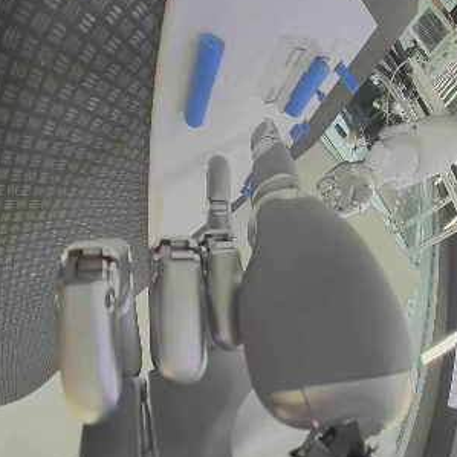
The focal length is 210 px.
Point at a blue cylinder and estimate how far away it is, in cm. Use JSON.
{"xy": [208, 54], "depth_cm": 10.8}
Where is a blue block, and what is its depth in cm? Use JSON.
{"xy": [341, 69], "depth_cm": 27.2}
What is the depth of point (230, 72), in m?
0.154
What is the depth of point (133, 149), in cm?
14.3
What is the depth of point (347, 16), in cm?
19.5
